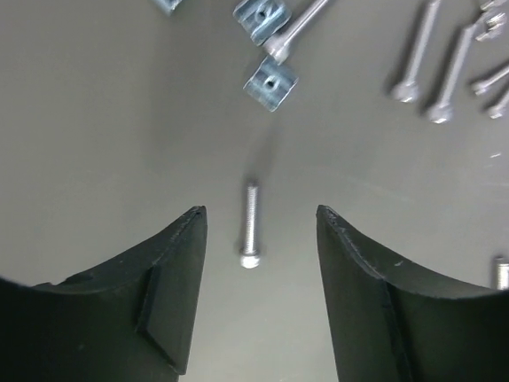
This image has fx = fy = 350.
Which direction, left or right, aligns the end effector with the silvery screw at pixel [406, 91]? Hmm, right.
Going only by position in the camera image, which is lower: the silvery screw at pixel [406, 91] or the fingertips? In the camera image, the fingertips appear lower than the silvery screw at pixel [406, 91].
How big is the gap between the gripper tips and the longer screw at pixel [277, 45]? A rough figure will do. About 8 cm straight-line.
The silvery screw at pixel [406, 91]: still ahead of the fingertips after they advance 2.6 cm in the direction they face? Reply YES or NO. YES
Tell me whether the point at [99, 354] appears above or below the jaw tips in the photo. The point at [99, 354] appears below the jaw tips in the photo.
